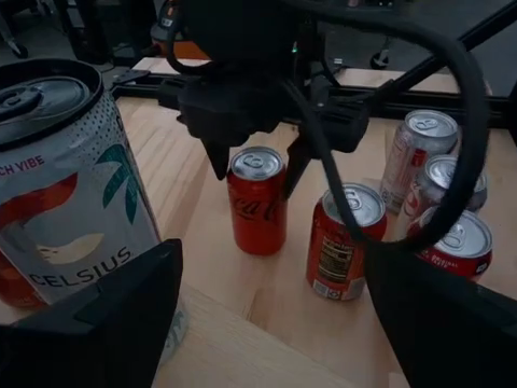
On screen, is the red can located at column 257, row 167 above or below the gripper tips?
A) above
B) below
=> A) above
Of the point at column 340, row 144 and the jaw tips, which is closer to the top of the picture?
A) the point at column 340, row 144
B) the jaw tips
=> A) the point at column 340, row 144
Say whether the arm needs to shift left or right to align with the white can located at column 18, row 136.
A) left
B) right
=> A) left
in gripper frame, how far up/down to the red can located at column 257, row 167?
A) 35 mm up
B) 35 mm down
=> B) 35 mm down
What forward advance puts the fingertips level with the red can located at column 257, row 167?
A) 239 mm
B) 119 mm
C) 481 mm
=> A) 239 mm
